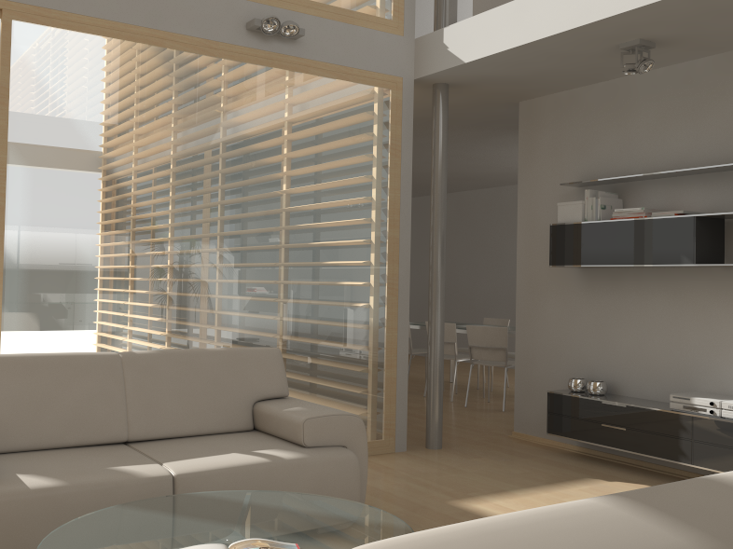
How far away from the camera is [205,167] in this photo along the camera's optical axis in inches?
202

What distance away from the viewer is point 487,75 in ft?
19.2

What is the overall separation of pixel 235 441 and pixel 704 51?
3.69m

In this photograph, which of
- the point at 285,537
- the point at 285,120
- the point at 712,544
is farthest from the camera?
the point at 285,120

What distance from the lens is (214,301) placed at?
5.17 m

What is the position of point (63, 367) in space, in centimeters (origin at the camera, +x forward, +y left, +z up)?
(388, 141, -43)

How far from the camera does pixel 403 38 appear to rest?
5.96 meters

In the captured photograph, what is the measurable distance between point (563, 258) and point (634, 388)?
1.01 meters

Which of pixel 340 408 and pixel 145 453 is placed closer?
pixel 145 453

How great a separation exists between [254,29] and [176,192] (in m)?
1.17

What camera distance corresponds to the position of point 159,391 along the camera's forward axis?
13.3 feet

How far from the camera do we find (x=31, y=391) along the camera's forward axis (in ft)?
12.3

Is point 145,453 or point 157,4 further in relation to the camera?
point 157,4

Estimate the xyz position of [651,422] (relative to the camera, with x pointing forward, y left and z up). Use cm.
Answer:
(518, -179, -93)

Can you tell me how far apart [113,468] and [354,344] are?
2527mm

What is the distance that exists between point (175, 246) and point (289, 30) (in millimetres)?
1595

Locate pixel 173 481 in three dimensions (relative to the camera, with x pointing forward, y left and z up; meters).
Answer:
(3.42, 0.79, -0.85)

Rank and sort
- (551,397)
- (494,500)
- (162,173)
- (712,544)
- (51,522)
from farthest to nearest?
(551,397), (162,173), (494,500), (51,522), (712,544)

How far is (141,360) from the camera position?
4087 millimetres

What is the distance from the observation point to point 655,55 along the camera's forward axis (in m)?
5.23

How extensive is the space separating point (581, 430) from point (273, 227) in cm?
250

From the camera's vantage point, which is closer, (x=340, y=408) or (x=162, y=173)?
(x=162, y=173)

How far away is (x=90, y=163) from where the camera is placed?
15.6 ft
